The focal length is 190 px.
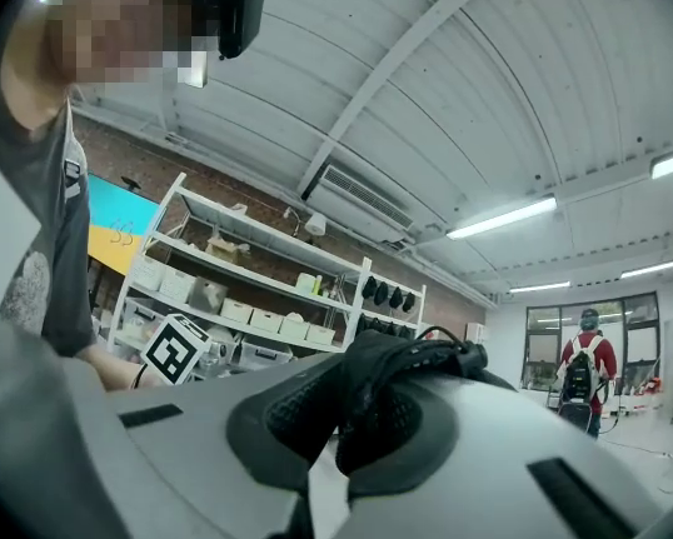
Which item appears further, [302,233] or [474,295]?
[474,295]

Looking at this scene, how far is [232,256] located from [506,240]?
3623 millimetres

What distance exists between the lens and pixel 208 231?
6.511 ft

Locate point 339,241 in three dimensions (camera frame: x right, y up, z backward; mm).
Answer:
(44, 410, -2795)

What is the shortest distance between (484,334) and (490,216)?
3.899 m

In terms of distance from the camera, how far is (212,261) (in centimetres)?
142.3

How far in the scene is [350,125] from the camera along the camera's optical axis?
151.5 cm

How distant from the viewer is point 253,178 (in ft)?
7.030

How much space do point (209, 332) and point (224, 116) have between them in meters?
2.305

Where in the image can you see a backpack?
(586,368)

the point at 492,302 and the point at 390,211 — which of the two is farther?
the point at 492,302

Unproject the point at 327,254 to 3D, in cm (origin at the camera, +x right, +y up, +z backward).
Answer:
(-9.7, 15.3, -192.1)

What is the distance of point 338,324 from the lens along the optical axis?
2.501 m

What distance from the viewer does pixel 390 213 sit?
2217 mm

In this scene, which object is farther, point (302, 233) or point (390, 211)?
point (302, 233)

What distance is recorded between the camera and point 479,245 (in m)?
2.681

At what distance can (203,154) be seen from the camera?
6.306ft

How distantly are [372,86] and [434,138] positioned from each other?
75.7cm
